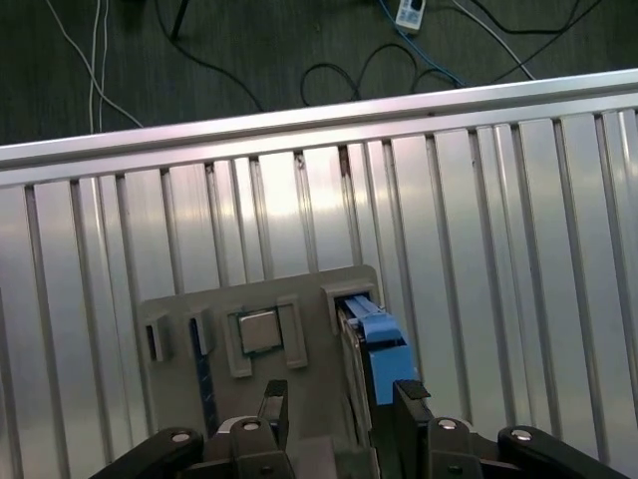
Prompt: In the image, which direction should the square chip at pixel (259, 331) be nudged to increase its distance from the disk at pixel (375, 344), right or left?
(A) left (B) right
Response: (A)

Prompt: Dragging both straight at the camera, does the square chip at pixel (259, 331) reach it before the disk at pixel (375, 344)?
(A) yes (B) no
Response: (B)

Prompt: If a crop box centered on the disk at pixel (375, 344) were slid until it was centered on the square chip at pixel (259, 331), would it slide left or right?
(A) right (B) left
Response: (B)

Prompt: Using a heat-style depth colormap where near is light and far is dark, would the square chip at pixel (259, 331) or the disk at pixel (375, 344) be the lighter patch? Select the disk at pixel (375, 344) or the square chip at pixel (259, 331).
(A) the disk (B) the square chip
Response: (A)

